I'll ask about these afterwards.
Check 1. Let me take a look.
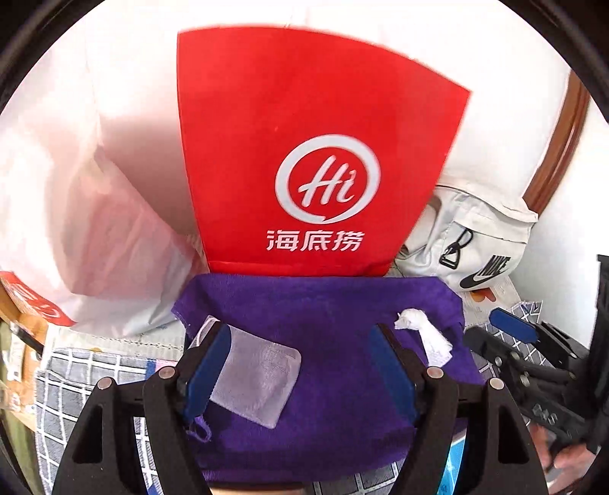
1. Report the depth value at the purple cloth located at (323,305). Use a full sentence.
The purple cloth located at (323,305) lies at roughly 28 centimeters from the camera.
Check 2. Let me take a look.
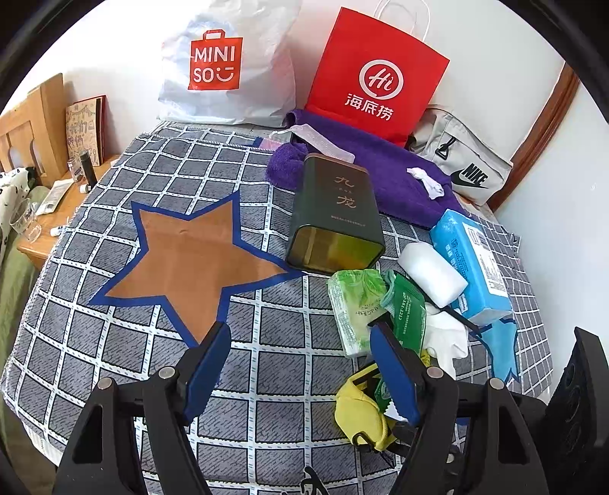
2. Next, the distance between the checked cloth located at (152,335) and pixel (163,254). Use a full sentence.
Between the checked cloth located at (152,335) and pixel (163,254), the distance is 8 centimeters.
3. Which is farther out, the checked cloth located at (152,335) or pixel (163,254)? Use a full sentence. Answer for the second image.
Seen from the camera, of the checked cloth located at (152,335) and pixel (163,254) the further one is pixel (163,254).
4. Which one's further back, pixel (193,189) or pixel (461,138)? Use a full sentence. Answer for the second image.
Seen from the camera, of pixel (193,189) and pixel (461,138) the further one is pixel (461,138).
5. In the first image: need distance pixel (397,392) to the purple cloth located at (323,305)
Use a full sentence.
The estimated distance from the purple cloth located at (323,305) to pixel (397,392) is 20 centimeters.
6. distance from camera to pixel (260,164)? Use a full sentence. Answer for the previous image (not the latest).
Along the camera's viewing axis, pixel (260,164) is 16 centimeters out.
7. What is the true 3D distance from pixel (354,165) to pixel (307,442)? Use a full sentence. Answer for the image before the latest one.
The actual distance between pixel (354,165) and pixel (307,442) is close to 25 centimeters.
